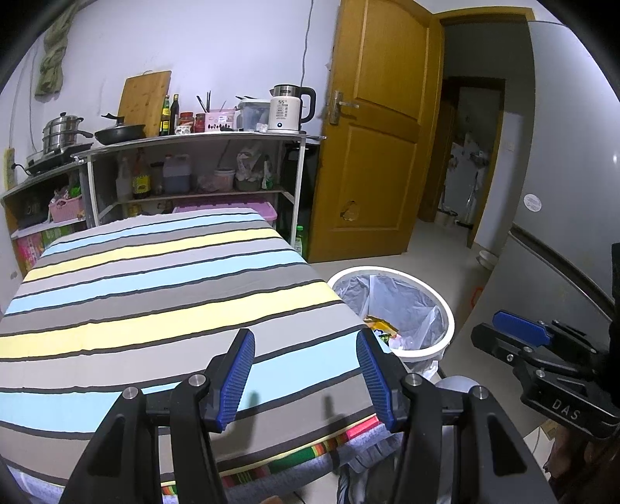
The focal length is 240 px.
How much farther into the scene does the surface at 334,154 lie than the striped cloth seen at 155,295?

around 33.4 in

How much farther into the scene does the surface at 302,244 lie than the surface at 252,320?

around 41.3 in

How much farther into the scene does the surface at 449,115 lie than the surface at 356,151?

around 37.4 in

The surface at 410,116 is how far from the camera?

around 45.0 in

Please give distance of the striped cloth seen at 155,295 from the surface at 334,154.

around 43.9 in

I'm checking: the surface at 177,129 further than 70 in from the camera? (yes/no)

no

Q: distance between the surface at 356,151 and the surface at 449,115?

around 87.1 in

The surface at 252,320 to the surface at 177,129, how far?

around 47.5 in

